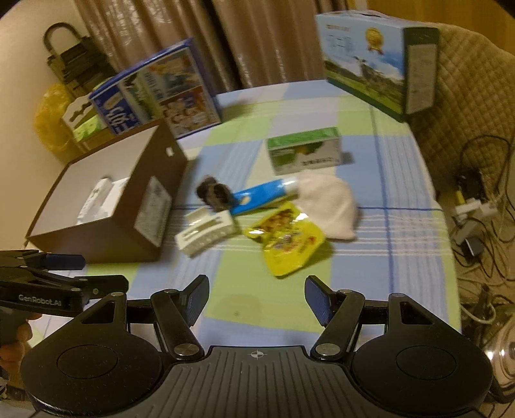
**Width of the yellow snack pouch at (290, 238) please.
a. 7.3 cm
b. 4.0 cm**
a

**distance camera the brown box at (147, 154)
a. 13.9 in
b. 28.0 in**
a

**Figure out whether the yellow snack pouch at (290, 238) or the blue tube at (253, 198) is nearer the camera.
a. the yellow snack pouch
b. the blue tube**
a

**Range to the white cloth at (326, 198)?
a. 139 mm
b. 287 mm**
b

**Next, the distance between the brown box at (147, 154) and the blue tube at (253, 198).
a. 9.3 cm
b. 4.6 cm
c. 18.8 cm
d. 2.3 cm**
c

